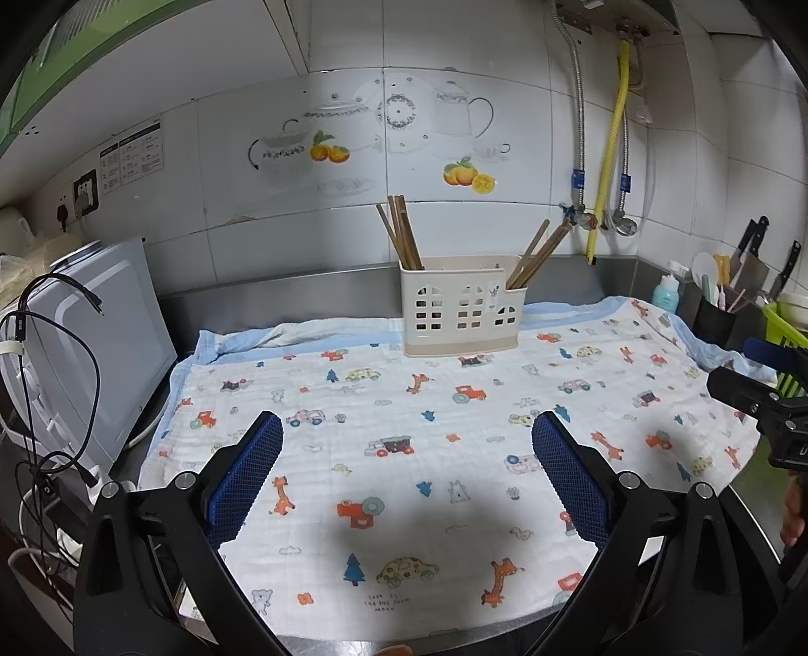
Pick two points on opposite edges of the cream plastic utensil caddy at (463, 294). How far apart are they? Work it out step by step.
Real size ≈ 15.6 cm
Edges: (462, 256), (465, 354)
Size in the image = sqrt((465 - 462)^2 + (354 - 256)^2) = 98 px
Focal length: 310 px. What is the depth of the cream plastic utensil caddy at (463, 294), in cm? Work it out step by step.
Depth = focal length * real size / size in the image = 310 * 15.6 / 98 = 49.3 cm
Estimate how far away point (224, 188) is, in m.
0.429
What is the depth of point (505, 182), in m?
0.521
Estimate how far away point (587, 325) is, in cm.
55.8
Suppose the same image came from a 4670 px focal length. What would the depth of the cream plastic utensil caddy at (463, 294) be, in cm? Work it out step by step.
Depth = focal length * real size / size in the image = 4670 * 15.6 / 98 = 743.4 cm
